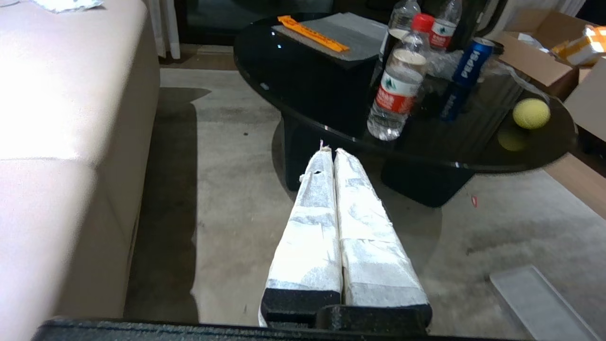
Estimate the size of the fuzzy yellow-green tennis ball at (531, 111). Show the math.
Actual size ≈ 6.7 cm
Endpoints: (531, 98), (531, 129)
Size in pixels = 129 - 98 = 31 px
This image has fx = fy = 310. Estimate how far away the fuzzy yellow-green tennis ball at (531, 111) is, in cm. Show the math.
Depth = focal length · actual size / size in pixels = 310 · 6.7 / 31 = 67.0 cm
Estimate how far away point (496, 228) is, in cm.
106.6
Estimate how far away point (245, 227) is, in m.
0.91
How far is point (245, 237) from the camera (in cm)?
88.9
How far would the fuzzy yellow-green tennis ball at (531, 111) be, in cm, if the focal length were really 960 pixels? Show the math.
Depth = focal length · actual size / size in pixels = 960 · 6.7 / 31 = 207.5 cm
